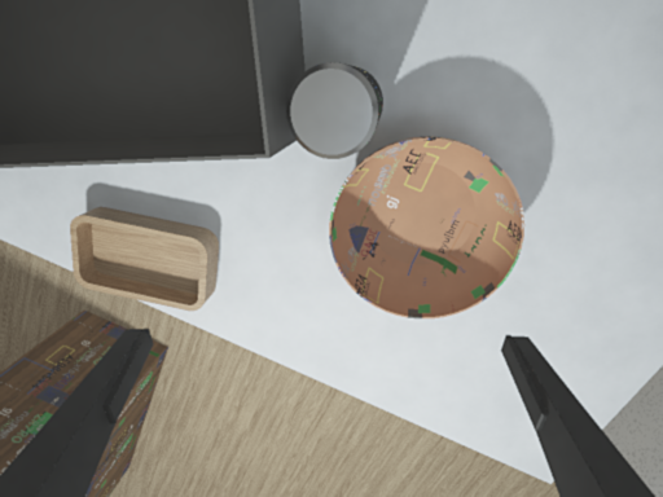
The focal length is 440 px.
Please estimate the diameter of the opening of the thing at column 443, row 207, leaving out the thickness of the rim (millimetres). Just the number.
166
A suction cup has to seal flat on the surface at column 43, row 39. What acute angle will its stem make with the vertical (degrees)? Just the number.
0
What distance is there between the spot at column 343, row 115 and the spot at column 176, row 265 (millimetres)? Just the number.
295
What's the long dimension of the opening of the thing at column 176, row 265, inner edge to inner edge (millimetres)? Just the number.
141
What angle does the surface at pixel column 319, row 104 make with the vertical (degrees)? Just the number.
90
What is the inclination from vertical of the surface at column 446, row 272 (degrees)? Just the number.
45
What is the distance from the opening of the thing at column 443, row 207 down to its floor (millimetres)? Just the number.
60
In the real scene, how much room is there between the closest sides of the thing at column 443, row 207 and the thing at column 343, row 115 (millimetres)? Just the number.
13
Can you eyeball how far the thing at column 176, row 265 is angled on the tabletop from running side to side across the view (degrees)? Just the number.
9
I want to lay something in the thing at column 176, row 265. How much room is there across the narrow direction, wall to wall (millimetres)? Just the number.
75
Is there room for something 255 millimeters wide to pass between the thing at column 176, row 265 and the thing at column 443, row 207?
no
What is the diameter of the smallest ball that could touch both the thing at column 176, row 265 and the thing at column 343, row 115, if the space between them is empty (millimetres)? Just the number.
172
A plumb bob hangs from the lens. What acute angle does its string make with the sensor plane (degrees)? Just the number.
67
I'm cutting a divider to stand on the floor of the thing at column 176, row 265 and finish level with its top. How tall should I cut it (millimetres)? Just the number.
26
